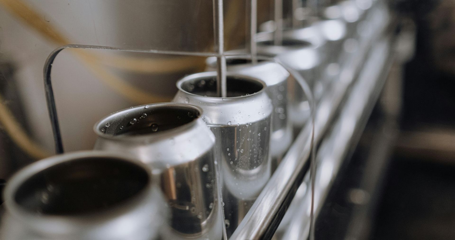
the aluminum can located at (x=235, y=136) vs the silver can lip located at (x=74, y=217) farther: The aluminum can.
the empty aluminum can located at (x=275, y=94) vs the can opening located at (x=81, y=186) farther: The empty aluminum can.
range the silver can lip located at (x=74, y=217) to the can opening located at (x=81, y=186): 36 millimeters.
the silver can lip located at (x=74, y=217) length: 57 millimeters.
